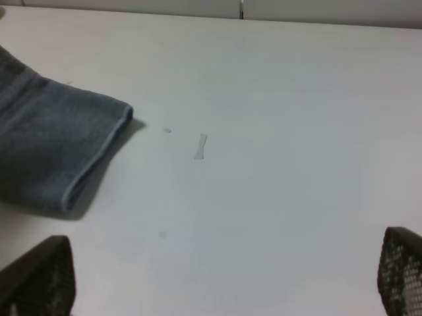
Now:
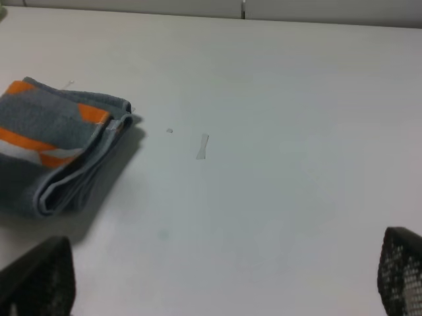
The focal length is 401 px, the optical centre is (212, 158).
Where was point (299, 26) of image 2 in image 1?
[297, 27]
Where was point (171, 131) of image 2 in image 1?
[169, 131]
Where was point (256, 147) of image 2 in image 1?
[254, 147]
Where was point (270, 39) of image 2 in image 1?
[269, 39]
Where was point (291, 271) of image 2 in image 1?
[289, 271]
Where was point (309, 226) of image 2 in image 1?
[307, 226]
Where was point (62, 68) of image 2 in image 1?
[60, 68]
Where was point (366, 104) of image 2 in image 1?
[364, 104]
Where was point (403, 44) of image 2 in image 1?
[402, 45]
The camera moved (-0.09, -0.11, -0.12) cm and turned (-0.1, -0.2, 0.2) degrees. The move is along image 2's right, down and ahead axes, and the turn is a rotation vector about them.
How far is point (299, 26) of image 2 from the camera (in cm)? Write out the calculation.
Match in image 1: (297, 27)
Lens distortion: small
Without the rotation = (297, 27) rotated by (0.1, 0.2, -0.2) degrees = (298, 26)
Disparity in x = 298 - 299 = -1 px, too small to triangulate
Depth by eye: about 61.9 cm
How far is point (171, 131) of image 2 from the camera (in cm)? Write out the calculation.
Match in image 1: (169, 131)
Lens distortion: small
Without the rotation = (169, 131) rotated by (0.1, 0.2, -0.2) degrees = (170, 130)
Disparity in x = 170 - 171 = -1 px, too small to triangulate
Depth by eye: about 48.5 cm
